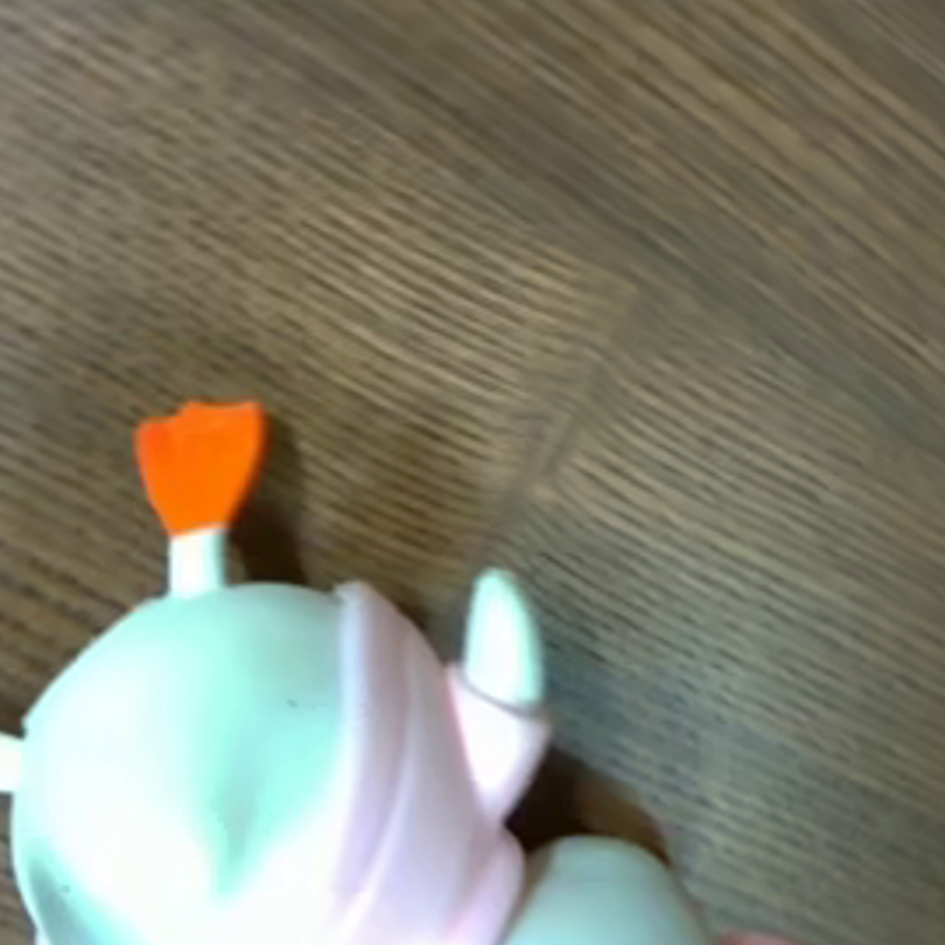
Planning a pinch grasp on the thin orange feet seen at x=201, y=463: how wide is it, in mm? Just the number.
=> 15
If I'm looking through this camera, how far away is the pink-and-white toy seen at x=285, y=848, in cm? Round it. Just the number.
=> 11
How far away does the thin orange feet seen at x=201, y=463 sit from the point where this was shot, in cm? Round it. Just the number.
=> 14
